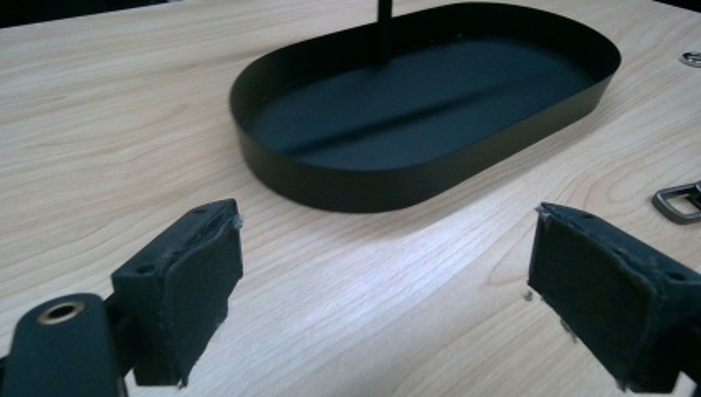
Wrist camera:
What is the range offset of the spot at (x=371, y=126) behind the spot at (x=113, y=197)?
Approx. 4.7 cm.
Work out how far the black oval tray seen at (x=348, y=177) is from the camera's viewpoint.
Approx. 17.1 cm.
distance from camera to the spot at (x=506, y=205)?
Approx. 19.4 cm.
How big is the depth gap between the spot at (x=481, y=268) and the spot at (x=194, y=339)?
Approx. 9.3 cm.
Is the camera closer to the spot at (x=622, y=20) than to the spot at (x=75, y=229)? (Y/N)
N.
Estimate how far the black oval tray seen at (x=348, y=177) lies from the spot at (x=481, y=268) in the physical scene.
Approx. 7.5 cm.
